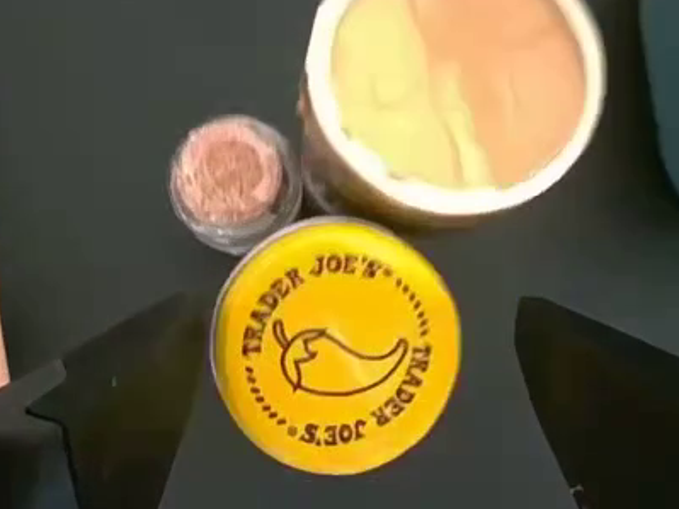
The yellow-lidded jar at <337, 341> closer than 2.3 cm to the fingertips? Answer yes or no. yes
